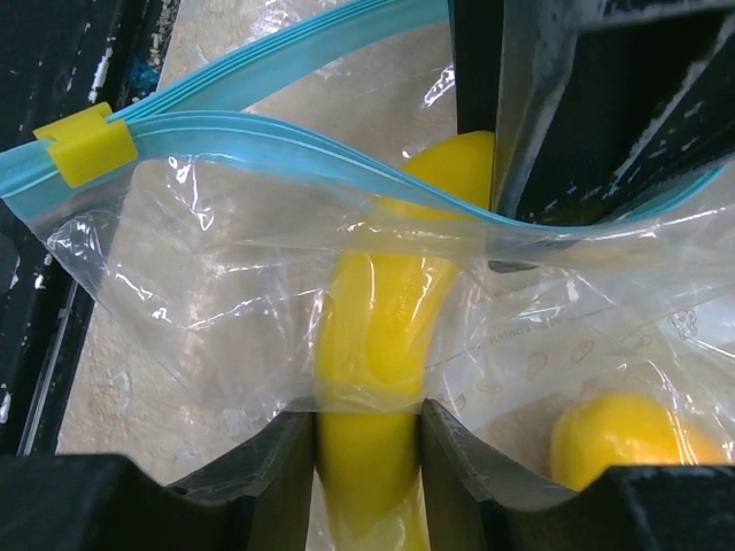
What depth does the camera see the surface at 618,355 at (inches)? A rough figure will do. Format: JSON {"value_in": 6}
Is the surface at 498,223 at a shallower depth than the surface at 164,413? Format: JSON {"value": true}
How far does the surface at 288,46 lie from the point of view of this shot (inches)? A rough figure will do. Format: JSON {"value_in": 5}
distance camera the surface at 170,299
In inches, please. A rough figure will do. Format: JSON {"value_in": 6}
